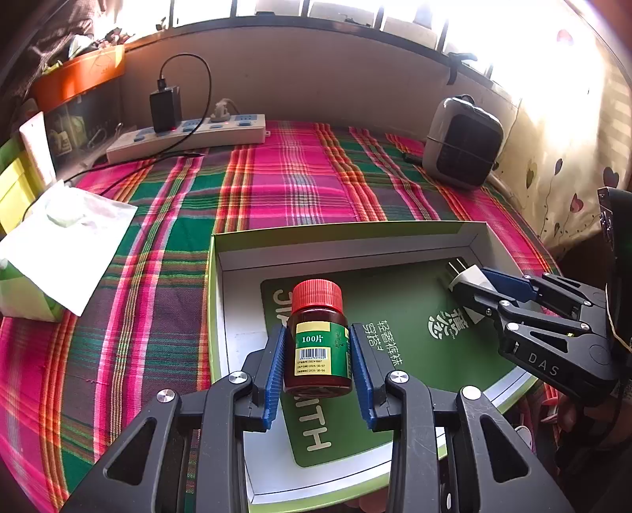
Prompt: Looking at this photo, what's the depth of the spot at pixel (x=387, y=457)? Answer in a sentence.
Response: The depth is 0.098m.

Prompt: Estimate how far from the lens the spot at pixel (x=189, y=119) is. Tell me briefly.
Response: 0.391m or so.

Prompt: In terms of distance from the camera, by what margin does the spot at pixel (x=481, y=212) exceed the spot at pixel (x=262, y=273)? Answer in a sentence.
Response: The spot at pixel (x=481, y=212) is 0.126m farther back.

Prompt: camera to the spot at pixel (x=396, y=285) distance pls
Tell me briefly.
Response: Depth: 0.175m.

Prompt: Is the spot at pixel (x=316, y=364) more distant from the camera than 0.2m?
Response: No

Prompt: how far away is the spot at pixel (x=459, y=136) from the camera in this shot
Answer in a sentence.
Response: It's about 0.259m away.

